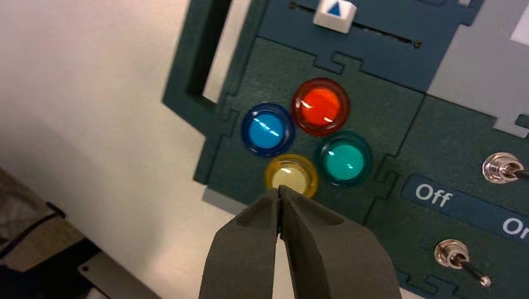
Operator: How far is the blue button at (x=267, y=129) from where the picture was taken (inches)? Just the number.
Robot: 6.1
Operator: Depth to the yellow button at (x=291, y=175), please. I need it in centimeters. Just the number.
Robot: 15.6
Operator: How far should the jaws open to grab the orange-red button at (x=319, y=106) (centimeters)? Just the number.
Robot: 3.3
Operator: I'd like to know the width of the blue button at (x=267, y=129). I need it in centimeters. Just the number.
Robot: 3.2
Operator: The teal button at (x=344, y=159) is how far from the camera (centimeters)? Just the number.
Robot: 14.7
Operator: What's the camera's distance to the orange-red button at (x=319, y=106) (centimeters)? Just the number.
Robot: 14.7
